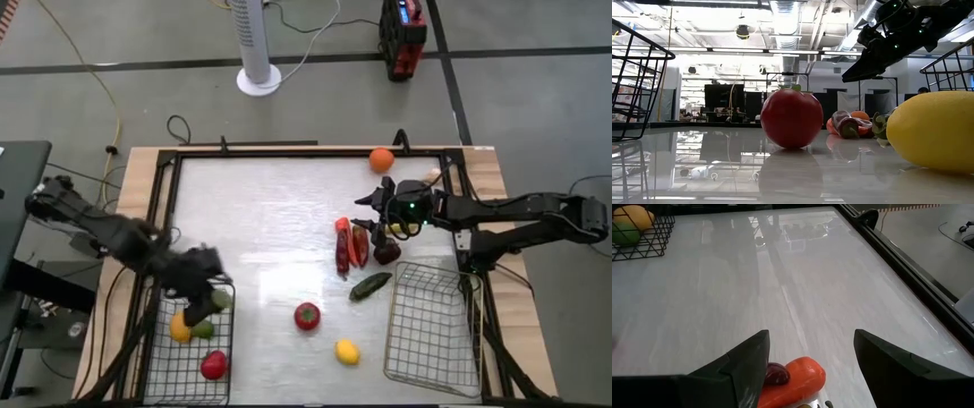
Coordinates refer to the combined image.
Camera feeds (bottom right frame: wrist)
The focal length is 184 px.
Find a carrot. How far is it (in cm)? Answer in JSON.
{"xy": [796, 377], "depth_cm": 19.4}
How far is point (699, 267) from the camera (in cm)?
36.6
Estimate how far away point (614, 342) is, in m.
0.25
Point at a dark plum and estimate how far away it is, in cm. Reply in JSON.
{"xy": [776, 373], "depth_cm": 18.3}
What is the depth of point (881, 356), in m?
0.08
